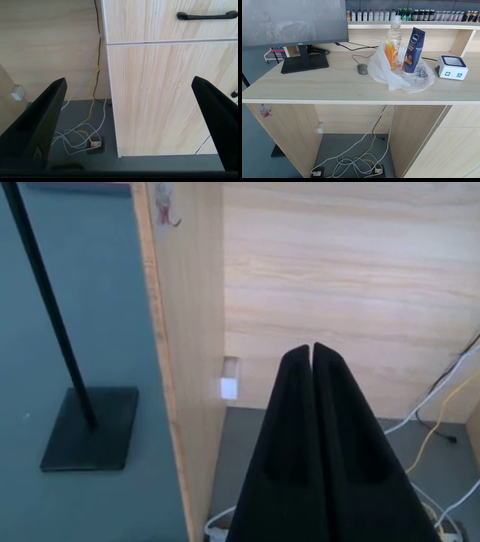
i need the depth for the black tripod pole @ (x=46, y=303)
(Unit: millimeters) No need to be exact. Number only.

919

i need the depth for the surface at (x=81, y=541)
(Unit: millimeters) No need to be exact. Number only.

1030

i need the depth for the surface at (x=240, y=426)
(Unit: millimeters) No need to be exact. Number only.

1253

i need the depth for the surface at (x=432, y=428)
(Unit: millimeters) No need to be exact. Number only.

1250

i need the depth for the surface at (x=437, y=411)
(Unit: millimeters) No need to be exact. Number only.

1249

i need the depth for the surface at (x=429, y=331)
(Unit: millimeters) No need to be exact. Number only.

1060

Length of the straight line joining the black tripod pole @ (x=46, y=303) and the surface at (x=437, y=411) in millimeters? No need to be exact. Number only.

1062

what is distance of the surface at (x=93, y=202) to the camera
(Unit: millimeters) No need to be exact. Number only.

1965

